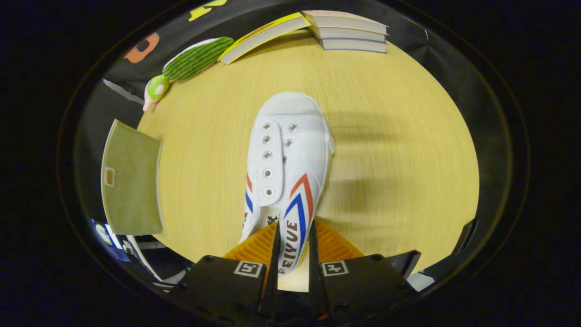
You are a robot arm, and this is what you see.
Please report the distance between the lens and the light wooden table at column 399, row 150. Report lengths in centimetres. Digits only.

14.8

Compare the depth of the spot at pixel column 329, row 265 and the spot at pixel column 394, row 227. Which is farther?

spot at pixel column 394, row 227

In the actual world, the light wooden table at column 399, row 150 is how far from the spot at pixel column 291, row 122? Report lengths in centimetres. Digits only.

13.8

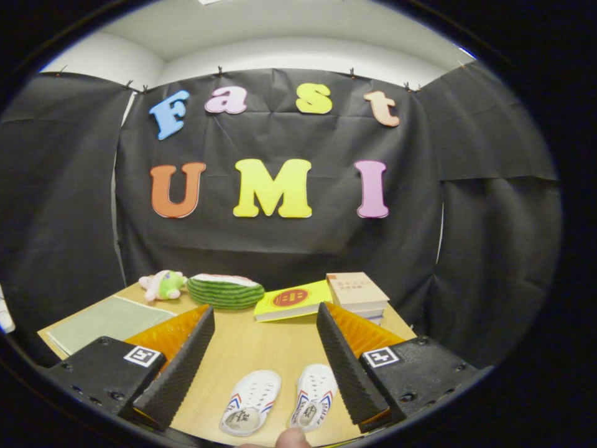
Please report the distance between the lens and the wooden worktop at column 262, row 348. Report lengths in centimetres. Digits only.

44.4

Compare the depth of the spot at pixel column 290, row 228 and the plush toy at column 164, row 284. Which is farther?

spot at pixel column 290, row 228

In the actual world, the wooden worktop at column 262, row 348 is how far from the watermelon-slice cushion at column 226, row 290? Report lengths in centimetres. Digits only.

25.6

